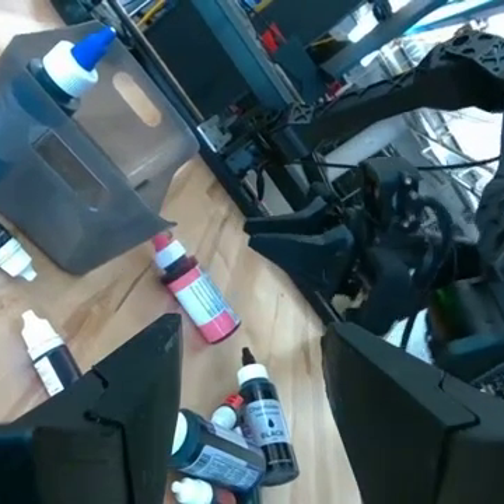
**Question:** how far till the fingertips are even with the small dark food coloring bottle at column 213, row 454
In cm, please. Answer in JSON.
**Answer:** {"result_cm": 8.8}

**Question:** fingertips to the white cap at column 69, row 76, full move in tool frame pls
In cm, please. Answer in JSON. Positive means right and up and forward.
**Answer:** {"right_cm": -7.6, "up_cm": 6.2, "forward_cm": 12.2}

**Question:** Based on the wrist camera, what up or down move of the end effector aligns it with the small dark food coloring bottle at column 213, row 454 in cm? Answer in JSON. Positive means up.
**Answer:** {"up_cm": -12.0}

